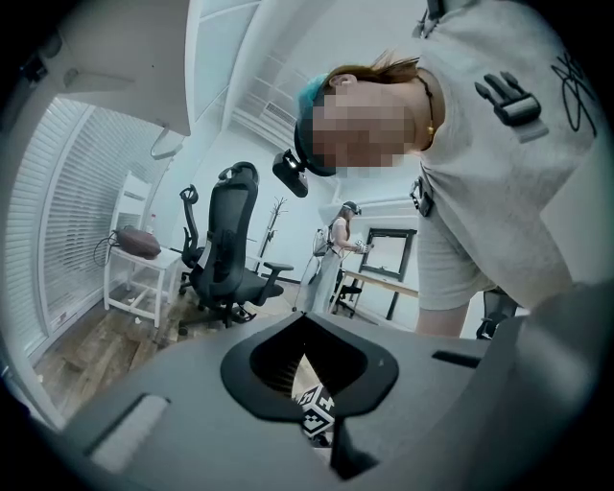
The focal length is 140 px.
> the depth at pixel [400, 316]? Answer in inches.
about 87.3 in
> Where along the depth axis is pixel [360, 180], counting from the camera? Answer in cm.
about 331.9 cm
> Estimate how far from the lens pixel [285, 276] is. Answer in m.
about 3.222 m
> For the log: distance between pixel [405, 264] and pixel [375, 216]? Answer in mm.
about 1124 mm
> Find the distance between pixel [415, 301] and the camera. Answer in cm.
about 210.8 cm
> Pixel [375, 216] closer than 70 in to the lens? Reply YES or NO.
NO
